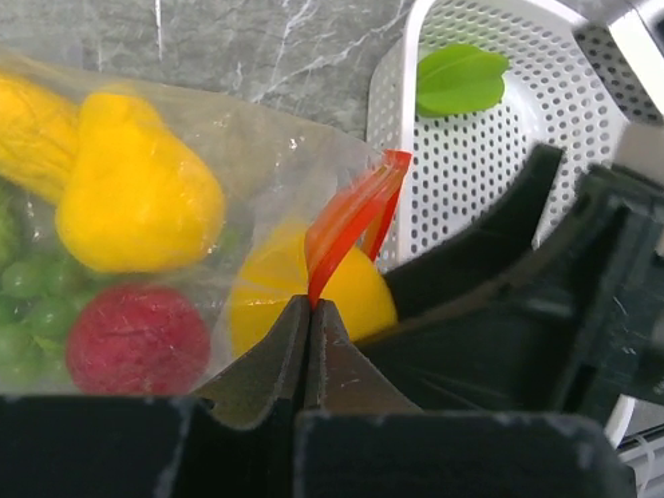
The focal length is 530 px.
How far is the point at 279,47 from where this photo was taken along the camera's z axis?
379 mm

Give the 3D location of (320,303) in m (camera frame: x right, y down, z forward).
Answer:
(-0.003, 0.014, 0.138)

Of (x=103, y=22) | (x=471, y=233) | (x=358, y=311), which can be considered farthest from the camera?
(x=103, y=22)

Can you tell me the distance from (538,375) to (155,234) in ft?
0.537

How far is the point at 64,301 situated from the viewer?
0.262m

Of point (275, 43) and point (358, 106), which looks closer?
point (275, 43)

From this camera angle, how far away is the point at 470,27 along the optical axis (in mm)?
406

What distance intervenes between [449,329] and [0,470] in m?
0.142

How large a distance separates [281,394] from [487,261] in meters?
0.162

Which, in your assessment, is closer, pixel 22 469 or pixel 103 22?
pixel 22 469

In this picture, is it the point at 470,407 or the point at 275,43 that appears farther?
the point at 275,43

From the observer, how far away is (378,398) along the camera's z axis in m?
0.080

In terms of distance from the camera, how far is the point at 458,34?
0.415 m

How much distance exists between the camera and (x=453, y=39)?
420 millimetres

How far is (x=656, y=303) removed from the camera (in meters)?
0.148

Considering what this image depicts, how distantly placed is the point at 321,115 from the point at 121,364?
0.234 m

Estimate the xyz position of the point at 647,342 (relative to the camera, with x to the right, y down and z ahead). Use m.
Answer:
(0.092, 0.027, 0.151)

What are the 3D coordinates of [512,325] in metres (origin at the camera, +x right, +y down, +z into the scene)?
(0.054, 0.023, 0.156)

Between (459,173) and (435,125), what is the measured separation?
0.151 ft

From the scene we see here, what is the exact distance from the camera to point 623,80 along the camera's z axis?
0.161 m

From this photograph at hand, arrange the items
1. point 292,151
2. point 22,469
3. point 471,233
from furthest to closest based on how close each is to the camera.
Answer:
point 292,151, point 471,233, point 22,469

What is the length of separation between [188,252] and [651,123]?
19.2cm

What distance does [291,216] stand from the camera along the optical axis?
0.372 m
